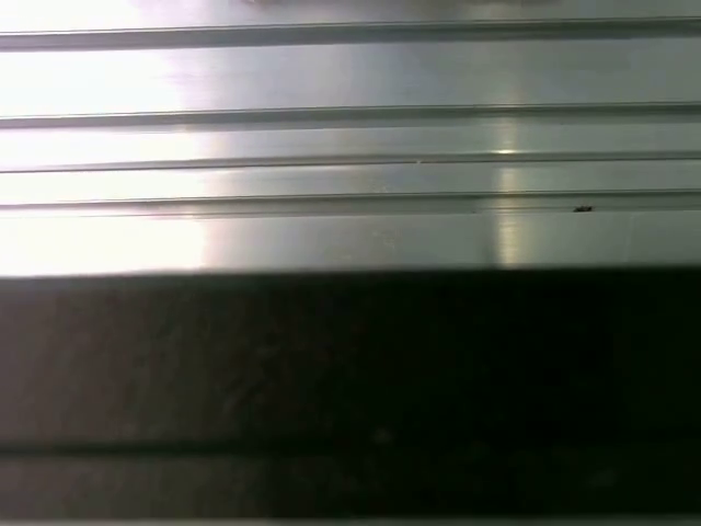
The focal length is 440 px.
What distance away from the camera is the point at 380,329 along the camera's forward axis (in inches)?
5.14

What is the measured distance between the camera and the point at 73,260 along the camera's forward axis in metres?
0.203

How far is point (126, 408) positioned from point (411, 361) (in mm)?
87

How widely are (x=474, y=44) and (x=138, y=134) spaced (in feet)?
0.526

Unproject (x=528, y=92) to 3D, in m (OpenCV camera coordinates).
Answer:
(0.082, -0.080, 0.196)

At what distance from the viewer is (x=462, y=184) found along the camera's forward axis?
0.661 ft

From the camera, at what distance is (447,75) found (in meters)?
0.197

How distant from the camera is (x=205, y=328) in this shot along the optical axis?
13.5 centimetres

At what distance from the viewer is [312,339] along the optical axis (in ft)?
0.429

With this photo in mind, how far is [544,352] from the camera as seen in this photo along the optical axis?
13.2 centimetres

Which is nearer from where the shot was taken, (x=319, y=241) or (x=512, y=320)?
(x=512, y=320)

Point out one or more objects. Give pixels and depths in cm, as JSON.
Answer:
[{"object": "slatted table", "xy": [351, 141], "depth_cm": 20.1}]

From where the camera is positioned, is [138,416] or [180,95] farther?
[180,95]

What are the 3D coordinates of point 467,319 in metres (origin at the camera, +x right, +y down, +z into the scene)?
(0.036, 0.016, 0.132)

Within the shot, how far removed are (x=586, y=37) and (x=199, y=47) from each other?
0.177 metres

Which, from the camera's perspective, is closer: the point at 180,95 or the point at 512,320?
the point at 512,320

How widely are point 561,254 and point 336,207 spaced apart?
0.105m

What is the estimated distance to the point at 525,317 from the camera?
5.24 inches
